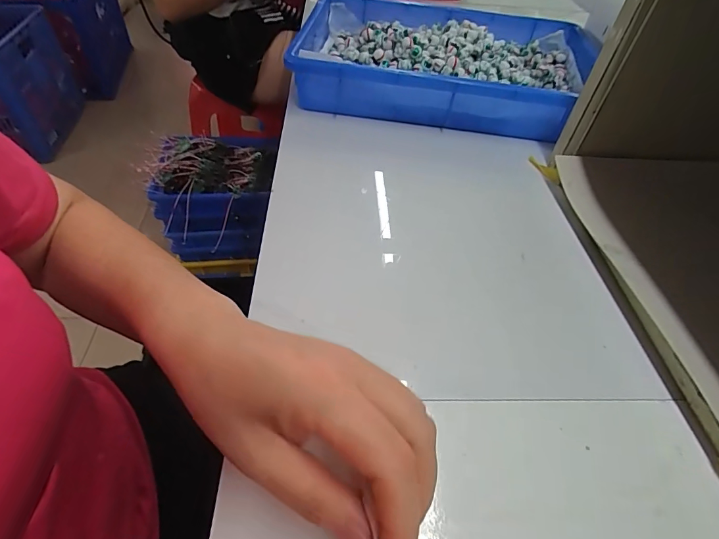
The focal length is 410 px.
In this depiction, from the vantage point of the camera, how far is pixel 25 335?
192 mm

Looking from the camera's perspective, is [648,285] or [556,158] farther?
[556,158]

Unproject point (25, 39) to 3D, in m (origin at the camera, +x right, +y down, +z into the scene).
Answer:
(-1.206, -0.832, 1.437)

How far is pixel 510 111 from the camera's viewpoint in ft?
1.399

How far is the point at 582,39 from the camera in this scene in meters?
0.542

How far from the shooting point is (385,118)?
0.463 metres

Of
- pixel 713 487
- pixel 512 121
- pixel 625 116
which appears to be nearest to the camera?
pixel 713 487

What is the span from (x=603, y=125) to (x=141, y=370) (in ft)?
1.611

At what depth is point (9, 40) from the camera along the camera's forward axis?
54.77 inches

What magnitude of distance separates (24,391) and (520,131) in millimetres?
471

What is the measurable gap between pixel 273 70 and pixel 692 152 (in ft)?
2.802

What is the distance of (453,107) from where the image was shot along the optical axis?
1.431ft

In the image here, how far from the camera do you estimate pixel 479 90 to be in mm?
411

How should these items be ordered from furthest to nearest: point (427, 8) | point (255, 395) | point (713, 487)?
point (427, 8) → point (713, 487) → point (255, 395)

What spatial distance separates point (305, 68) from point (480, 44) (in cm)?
22.8

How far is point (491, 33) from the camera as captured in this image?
0.518 m

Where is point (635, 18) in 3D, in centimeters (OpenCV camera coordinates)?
(21.9, -19.9, 31.0)

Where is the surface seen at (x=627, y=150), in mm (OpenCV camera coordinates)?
(258, -114, 382)

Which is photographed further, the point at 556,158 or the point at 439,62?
the point at 439,62

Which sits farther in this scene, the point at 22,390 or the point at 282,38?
the point at 282,38

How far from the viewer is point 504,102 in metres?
0.417

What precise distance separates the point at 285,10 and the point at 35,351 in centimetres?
110.3
